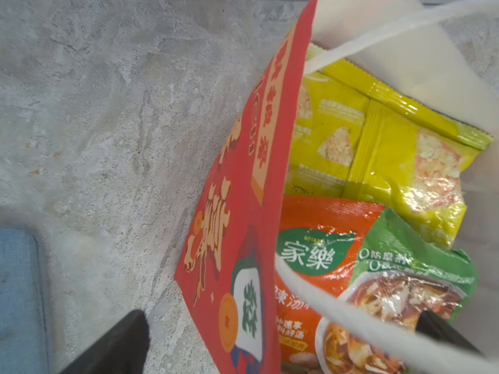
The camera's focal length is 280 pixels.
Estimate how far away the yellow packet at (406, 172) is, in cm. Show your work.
Physical size ≈ 6.2 cm
Endpoints: (357, 149), (463, 200)
Apparent size = √((463 − 357)² + (200 − 149)²) = 118 px
Distance from the camera = focal length × physical size ÷ apparent size = 280 × 6.2 ÷ 118 = 14.7 cm
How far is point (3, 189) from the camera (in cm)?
28.2
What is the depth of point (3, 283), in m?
0.24
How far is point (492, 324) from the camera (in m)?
0.17
